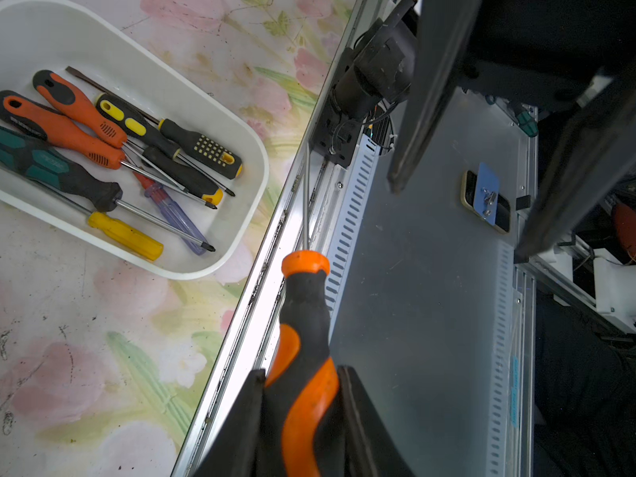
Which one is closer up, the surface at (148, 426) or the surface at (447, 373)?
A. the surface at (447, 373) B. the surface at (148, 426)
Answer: B
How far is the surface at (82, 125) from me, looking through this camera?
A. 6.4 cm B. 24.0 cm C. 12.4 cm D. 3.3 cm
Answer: B
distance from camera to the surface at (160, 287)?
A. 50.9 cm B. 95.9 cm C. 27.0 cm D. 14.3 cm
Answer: C
